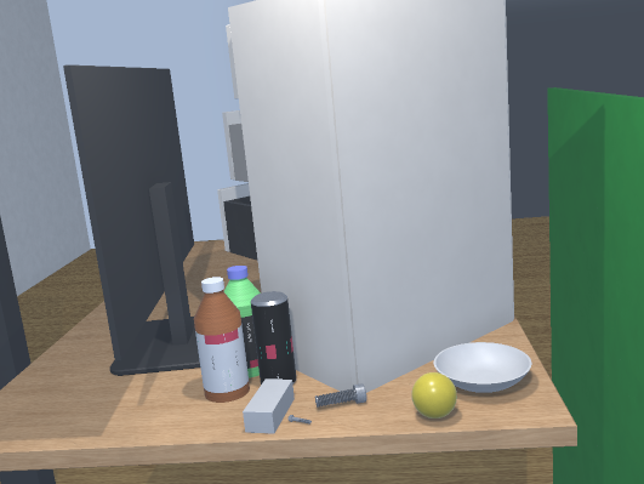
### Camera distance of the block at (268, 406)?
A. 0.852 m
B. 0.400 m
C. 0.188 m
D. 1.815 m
A

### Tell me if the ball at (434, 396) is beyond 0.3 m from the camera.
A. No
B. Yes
B

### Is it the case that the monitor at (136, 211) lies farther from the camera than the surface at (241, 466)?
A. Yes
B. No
B

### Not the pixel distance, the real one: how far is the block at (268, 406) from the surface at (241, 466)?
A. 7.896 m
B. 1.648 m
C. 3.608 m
B

